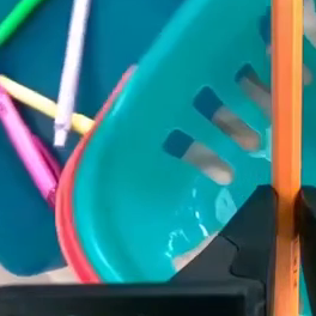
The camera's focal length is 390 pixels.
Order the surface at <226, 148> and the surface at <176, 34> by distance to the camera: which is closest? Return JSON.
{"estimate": "surface at <176, 34>"}
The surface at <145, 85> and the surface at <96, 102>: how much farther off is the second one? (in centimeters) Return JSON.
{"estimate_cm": 12.2}
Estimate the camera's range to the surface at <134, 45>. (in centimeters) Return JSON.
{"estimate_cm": 27.9}
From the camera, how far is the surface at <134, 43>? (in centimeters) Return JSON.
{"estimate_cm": 27.9}
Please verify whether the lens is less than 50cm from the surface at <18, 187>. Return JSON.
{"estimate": true}
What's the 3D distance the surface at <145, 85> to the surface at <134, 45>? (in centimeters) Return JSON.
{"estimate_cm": 12.9}
